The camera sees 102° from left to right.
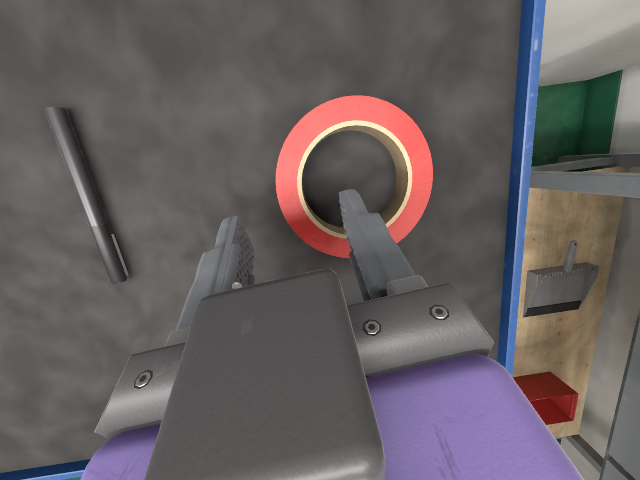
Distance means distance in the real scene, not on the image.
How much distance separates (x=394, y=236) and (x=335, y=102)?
4.02 inches

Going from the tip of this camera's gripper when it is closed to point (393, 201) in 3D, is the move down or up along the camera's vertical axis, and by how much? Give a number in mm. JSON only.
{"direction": "up", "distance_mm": 20}

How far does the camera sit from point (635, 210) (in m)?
1.004

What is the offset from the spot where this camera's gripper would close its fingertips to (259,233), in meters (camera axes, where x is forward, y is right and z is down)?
(0.059, -0.035, 0.005)

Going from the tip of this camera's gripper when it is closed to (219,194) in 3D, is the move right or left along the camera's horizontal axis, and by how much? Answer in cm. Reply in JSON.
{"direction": "left", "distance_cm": 6.4}

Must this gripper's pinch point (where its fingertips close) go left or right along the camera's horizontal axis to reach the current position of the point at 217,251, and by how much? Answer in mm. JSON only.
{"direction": "left", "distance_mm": 33}

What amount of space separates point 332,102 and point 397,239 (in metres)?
0.106

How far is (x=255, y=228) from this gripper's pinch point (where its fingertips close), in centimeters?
6.9

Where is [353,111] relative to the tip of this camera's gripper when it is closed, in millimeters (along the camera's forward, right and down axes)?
(15, 38, -74)

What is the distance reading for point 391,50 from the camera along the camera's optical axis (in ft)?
0.609

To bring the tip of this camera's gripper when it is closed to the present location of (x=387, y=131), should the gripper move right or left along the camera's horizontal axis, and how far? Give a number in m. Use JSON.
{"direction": "right", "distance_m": 0.061}

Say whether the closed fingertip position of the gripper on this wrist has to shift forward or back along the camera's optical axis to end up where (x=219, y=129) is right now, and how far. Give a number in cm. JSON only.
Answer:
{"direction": "forward", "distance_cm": 3.6}

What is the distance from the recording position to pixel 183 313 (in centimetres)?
9.7

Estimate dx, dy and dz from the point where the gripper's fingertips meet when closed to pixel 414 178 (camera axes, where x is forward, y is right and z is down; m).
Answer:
(0.029, 0.083, -0.034)

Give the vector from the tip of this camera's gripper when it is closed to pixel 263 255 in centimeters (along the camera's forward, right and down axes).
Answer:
(6.4, -3.3, 2.4)

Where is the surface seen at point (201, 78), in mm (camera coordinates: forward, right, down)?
(184, -84, -114)

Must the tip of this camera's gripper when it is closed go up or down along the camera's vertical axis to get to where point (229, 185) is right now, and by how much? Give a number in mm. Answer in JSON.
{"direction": "up", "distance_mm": 32}

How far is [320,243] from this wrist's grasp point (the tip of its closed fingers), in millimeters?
43

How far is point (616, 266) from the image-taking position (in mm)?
1095

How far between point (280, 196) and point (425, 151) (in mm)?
106
